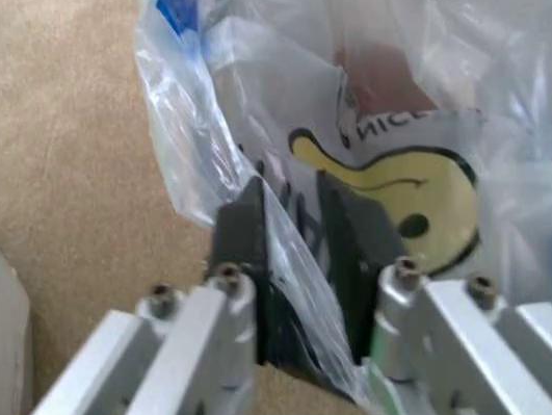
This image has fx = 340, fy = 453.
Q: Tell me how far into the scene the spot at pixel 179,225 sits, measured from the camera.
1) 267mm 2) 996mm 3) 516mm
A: 3) 516mm
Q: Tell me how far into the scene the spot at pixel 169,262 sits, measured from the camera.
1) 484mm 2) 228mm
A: 1) 484mm
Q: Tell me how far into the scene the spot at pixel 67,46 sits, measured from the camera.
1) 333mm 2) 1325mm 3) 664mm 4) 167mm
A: 3) 664mm
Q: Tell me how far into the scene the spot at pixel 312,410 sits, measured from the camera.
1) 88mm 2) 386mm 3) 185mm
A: 2) 386mm
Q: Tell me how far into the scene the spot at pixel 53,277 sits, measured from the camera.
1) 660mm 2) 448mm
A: 2) 448mm
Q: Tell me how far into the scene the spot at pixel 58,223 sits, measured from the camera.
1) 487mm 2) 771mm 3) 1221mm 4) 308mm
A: 1) 487mm
